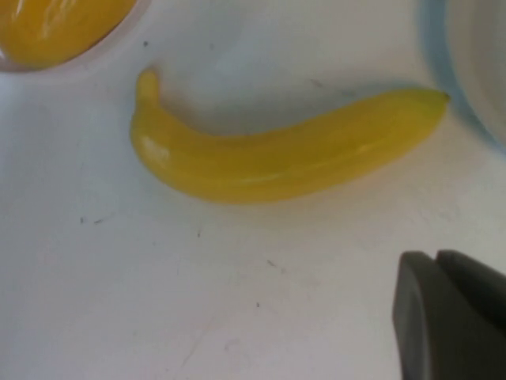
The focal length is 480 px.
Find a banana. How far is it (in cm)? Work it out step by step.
Position in the image: (340, 146)
Edge pixels: (131, 133), (407, 151)
Span in the image = sqrt((407 - 131)**2 + (151 - 133)**2) = 277 px
True span ~ 15.8 cm
Depth = focal length * true span / span in the image = 480 * 15.8 / 277 = 27.4 cm
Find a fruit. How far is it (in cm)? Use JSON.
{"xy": [44, 33], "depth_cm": 28.9}
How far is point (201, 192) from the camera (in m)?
0.275
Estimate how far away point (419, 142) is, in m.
0.259
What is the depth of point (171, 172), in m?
0.274
